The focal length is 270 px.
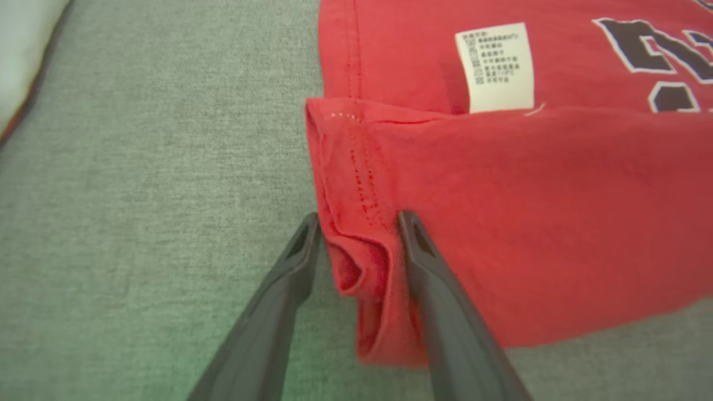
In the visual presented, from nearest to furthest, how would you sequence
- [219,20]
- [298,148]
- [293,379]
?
1. [293,379]
2. [298,148]
3. [219,20]

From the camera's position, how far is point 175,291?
0.088 metres

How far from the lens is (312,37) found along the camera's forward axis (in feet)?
0.411

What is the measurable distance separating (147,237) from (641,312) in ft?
0.597

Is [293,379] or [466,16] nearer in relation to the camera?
[293,379]

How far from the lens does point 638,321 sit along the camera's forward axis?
3.81 inches

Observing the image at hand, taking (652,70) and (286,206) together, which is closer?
(286,206)

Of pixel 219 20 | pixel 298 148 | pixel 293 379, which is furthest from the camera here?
pixel 219 20

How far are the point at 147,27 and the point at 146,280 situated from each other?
121 millimetres

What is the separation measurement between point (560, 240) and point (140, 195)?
15.7 cm

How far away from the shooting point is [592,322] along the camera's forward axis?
0.095 metres

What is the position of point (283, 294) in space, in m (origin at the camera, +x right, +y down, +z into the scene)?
(-0.020, 0.022, 0.073)

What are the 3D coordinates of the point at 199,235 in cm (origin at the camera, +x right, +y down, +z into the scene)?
(-5.5, 0.8, 9.3)

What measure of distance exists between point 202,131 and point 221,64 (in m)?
0.035

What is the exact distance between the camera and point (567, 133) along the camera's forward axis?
0.351 feet

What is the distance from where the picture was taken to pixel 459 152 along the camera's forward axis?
107 millimetres

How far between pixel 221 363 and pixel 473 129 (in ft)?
0.367

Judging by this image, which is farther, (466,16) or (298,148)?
(466,16)

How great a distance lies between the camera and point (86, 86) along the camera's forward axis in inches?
4.30

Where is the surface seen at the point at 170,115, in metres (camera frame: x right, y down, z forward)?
(-0.075, -0.039, 0.106)

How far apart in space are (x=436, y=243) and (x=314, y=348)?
0.056m

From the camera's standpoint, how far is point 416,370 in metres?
0.088

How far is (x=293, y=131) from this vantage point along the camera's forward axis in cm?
10.7
